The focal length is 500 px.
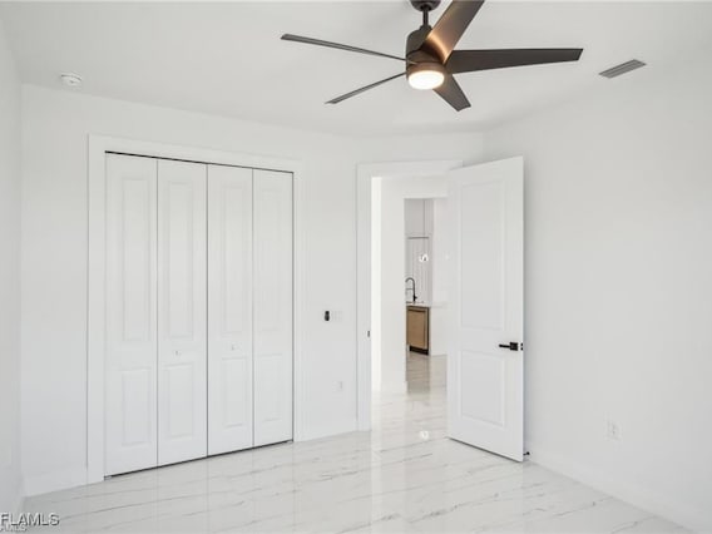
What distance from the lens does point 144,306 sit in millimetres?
3663

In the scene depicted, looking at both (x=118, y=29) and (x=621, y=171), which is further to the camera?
(x=621, y=171)

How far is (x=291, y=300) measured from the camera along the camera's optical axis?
427 centimetres

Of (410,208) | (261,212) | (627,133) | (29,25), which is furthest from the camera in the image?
(410,208)

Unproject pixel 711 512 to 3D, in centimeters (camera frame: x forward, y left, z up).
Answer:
(266, -192, -132)

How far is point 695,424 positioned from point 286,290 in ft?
9.74

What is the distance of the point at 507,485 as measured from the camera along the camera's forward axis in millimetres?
3359

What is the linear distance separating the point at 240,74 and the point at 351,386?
2.74 meters

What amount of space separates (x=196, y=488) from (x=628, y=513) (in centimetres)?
271

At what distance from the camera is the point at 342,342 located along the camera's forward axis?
448 centimetres

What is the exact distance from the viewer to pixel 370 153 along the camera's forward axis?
453 centimetres

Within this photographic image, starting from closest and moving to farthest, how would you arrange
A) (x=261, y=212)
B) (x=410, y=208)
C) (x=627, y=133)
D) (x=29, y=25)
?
1. (x=29, y=25)
2. (x=627, y=133)
3. (x=261, y=212)
4. (x=410, y=208)

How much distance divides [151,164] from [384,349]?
3427 mm

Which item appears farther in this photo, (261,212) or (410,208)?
(410,208)

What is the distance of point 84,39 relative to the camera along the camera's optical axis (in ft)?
8.68

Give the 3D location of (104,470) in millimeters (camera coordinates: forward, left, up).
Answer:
(3501, 1714, -1392)

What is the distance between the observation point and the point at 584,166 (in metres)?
3.42

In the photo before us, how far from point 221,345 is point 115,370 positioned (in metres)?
0.74

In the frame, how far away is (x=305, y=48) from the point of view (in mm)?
2700

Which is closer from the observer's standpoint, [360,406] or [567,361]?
[567,361]

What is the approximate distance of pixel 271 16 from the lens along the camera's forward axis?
2381mm

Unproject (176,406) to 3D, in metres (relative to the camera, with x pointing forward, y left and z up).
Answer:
(3.78, 1.33, -1.04)

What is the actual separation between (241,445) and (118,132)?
2.52 metres
